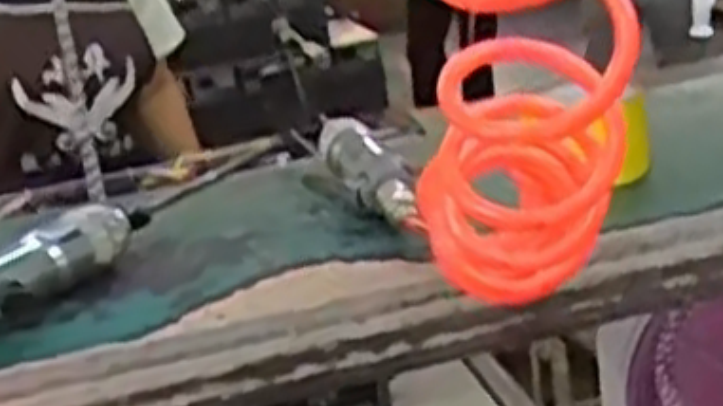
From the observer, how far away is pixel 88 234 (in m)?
0.84

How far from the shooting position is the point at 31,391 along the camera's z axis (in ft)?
2.43

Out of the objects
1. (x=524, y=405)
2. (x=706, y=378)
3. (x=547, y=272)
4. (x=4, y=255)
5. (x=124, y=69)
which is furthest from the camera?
(x=124, y=69)

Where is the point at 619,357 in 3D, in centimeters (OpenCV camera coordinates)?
(21.4, 12.8, 107.1)

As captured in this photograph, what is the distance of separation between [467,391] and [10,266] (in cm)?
82.0

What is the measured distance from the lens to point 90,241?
83.5 centimetres

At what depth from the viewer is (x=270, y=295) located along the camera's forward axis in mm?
791

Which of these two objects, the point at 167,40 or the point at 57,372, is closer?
the point at 57,372

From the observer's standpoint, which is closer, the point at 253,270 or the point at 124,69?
the point at 253,270

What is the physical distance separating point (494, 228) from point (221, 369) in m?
0.29

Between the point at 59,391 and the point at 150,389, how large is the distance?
0.165ft

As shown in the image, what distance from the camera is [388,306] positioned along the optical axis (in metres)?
0.80

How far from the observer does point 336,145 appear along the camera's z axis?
98.6 centimetres

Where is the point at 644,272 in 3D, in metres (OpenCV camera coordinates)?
(0.178, 0.044, 0.814)

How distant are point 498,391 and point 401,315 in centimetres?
79.9

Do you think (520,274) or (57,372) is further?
(57,372)

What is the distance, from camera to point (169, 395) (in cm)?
76.1

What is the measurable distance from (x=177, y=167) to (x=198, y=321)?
809 millimetres

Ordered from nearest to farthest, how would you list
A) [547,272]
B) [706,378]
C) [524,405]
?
[547,272], [706,378], [524,405]

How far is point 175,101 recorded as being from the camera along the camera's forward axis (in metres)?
2.12

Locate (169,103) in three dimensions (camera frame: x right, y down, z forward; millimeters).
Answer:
(-304, -159, 2102)

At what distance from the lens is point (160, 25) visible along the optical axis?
2.09m

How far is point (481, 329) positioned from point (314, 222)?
0.583 ft
